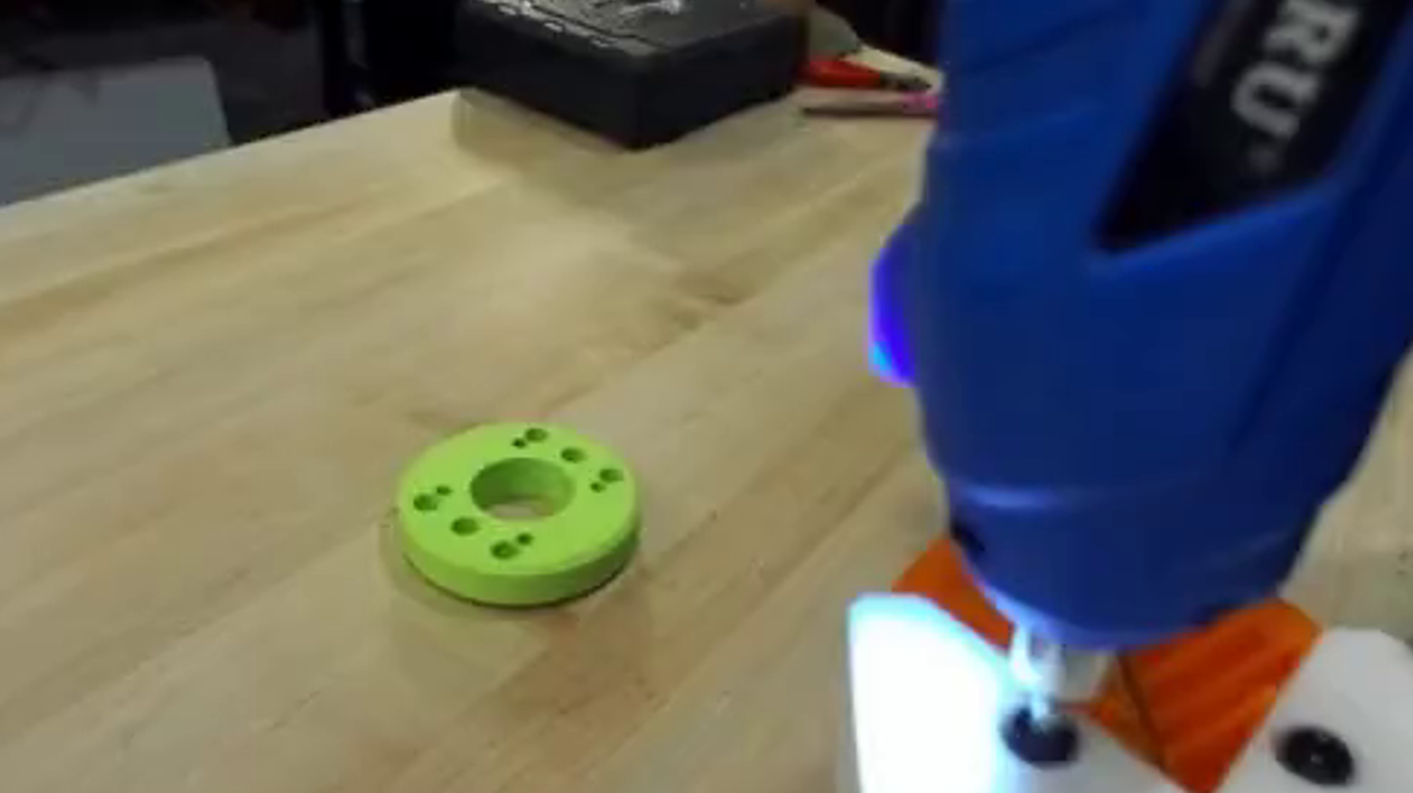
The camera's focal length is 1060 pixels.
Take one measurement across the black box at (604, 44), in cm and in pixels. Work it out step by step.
Physical span ≈ 23.7 cm
Endpoints: (464, 2), (776, 96)
Span in pixels = √((776 - 464)² + (96 - 2)²) = 326 px
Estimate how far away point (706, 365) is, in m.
0.526
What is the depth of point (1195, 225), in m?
0.092
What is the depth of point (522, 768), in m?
0.327
